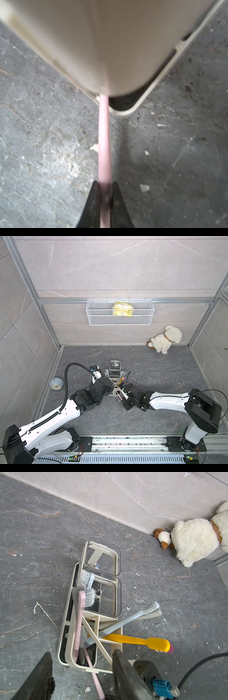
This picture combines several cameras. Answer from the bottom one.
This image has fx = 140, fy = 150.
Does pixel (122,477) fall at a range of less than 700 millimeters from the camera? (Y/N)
Y

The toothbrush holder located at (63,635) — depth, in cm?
approx. 26.8 centimeters

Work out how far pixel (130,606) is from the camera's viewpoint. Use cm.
approx. 40.8 centimeters

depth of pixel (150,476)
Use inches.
approx. 18.5 inches

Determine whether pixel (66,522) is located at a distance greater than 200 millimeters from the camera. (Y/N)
Y

